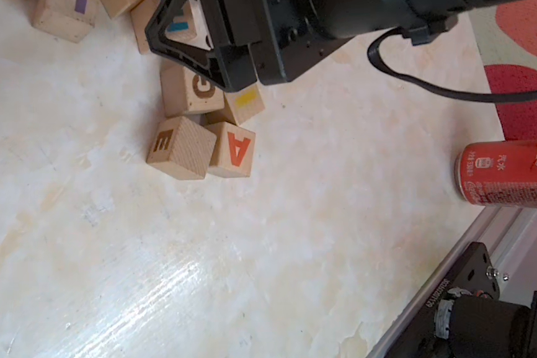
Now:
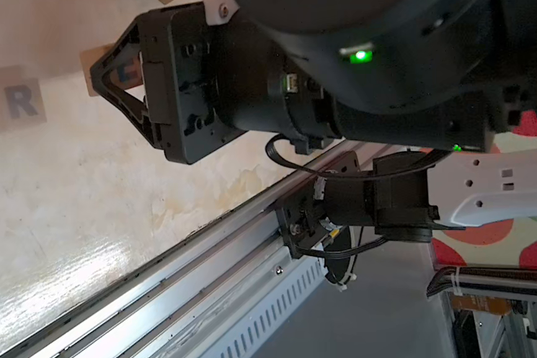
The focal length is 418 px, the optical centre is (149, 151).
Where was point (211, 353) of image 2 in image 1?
out of view
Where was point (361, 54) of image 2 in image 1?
moved
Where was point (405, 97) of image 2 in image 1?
moved
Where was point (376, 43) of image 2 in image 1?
moved
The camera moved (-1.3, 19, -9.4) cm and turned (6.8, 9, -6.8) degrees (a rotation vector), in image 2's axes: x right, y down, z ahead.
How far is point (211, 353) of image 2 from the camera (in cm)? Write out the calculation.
In image 1: out of view, so can't triangulate
Estimated depth ≈ 39.4 cm
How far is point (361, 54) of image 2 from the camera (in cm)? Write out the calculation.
In image 1: it moved, so can't triangulate
Estimated depth ≈ 9.2 cm
